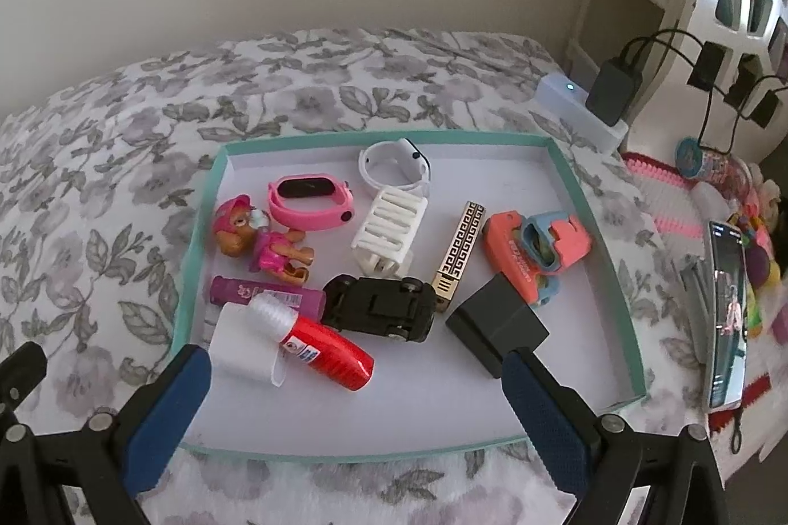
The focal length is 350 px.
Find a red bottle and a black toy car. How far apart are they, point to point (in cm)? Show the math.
Red bottle: pixel (326, 351), depth ~ 17.7 cm
Black toy car: pixel (399, 310), depth ~ 18.6 cm
Gap in the image plane ~ 4.4 cm
Depth gap = 18.6 - 17.7 = 0.9 cm
Straight-line distance = sqrt(gap in the image plane**2 + depth gap**2) = sqrt(4.4**2 + 0.9**2) = 4.5 cm
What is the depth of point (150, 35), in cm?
44.6
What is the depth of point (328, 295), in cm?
21.5
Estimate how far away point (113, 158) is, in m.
0.326
